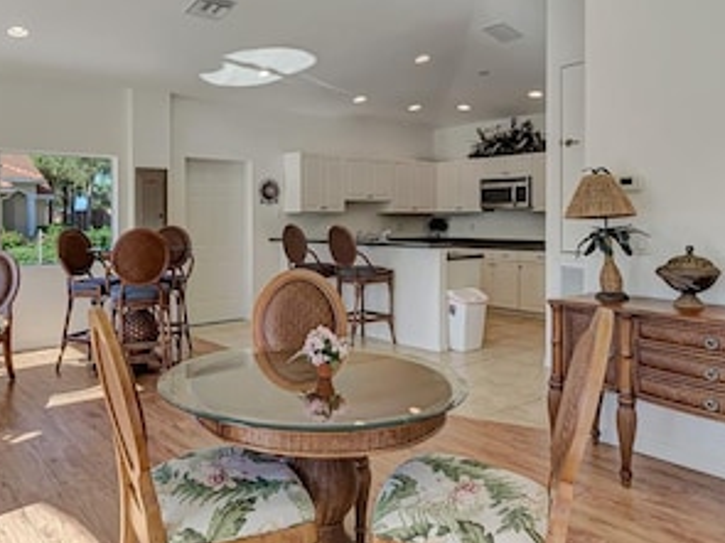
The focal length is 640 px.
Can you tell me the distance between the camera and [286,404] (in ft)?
6.45

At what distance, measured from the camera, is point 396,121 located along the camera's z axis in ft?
30.3

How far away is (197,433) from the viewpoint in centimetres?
377

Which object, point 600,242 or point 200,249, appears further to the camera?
point 200,249

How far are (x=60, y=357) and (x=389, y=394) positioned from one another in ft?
13.4

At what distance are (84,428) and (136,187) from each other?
131 inches

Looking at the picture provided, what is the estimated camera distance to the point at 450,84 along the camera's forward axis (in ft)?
26.5

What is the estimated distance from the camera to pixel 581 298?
3.55 meters

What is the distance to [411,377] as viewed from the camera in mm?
2335

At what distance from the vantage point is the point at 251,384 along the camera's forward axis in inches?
85.4

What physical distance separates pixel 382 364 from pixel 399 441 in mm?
616

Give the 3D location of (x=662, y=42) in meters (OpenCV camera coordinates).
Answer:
(1.50, -1.18, 3.43)

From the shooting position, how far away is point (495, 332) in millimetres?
7320

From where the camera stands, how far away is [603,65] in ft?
12.0

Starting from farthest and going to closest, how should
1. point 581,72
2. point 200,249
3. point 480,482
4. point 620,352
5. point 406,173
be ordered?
point 406,173, point 200,249, point 581,72, point 620,352, point 480,482

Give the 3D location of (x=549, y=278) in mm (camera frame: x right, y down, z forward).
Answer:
(1367, 29, 5159)

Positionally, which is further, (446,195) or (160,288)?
(446,195)

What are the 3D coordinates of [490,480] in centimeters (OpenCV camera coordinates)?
(36, 61, 205)

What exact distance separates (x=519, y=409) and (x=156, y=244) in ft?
9.22

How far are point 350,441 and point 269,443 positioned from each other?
22 cm

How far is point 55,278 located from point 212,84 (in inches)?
102

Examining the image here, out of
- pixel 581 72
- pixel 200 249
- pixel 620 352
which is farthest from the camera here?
pixel 200 249

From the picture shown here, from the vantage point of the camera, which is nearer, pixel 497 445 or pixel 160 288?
pixel 497 445
